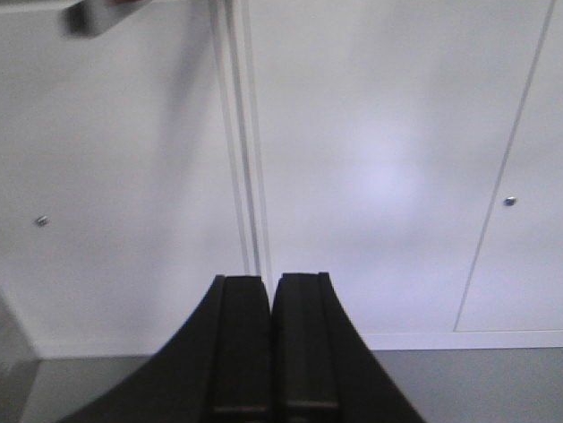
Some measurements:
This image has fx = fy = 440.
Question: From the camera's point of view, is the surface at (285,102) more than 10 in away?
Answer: yes

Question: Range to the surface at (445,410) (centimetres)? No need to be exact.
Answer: 97 cm

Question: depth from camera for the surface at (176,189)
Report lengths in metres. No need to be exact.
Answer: 0.81 m

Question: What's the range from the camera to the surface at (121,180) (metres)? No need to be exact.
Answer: 0.80 m

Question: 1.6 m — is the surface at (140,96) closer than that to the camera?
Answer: yes

